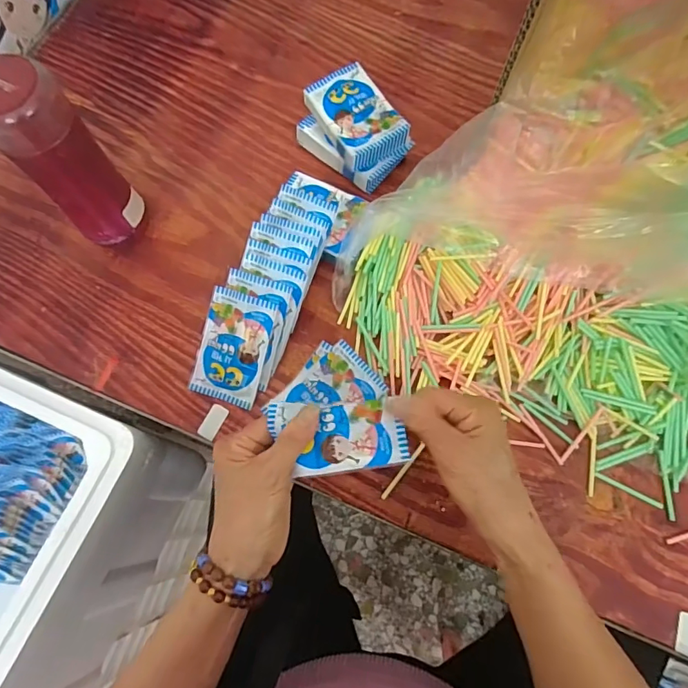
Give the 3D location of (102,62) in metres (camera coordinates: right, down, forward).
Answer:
(-0.302, -0.351, 0.599)

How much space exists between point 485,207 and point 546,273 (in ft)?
0.278

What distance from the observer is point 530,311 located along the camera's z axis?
1.480 feet

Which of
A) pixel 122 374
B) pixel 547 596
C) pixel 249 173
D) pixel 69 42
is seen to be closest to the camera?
pixel 547 596

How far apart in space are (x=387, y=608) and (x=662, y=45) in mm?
978

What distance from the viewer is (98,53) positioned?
60.4 cm

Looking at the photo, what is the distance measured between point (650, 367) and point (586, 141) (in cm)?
21.9

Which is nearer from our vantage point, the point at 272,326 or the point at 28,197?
the point at 272,326

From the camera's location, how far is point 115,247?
51.2cm

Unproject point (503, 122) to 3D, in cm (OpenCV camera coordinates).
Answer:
(13.8, -19.2, 41.2)

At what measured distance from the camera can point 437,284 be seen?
1.537 ft

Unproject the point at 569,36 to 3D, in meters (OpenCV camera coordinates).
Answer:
(0.192, -0.261, 0.405)

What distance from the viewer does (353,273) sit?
0.482m

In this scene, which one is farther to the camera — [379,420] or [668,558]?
[668,558]

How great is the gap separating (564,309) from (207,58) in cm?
52.7

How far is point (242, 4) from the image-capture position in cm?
63.4

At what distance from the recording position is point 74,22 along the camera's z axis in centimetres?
62.2

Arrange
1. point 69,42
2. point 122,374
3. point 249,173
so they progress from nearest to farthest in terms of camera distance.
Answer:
point 122,374
point 249,173
point 69,42

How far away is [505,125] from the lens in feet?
1.355

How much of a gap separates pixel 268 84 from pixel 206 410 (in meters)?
0.404

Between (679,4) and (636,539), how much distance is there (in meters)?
0.476

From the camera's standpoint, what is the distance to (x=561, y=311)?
449 millimetres

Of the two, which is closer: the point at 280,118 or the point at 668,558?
the point at 668,558
